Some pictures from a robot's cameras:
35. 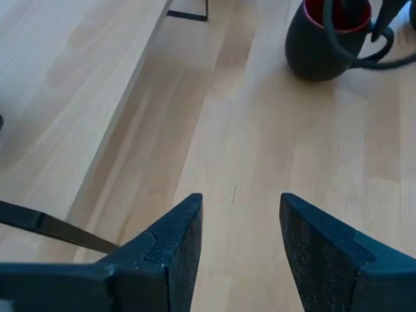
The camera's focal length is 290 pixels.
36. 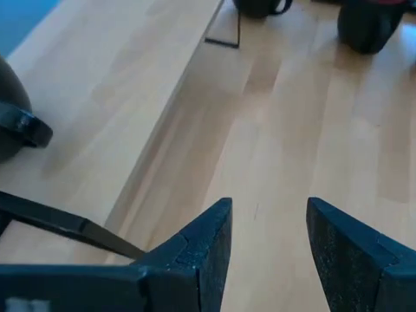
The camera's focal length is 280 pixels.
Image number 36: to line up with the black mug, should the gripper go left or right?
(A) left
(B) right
A
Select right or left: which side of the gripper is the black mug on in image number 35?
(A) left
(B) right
B
